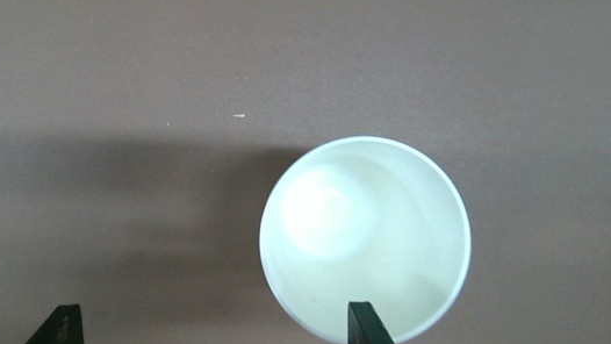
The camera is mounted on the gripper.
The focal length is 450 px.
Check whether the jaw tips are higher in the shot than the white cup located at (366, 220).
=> No.
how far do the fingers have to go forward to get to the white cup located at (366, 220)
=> Approximately 7.0 centimeters.
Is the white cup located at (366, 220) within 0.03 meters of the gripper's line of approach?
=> No.
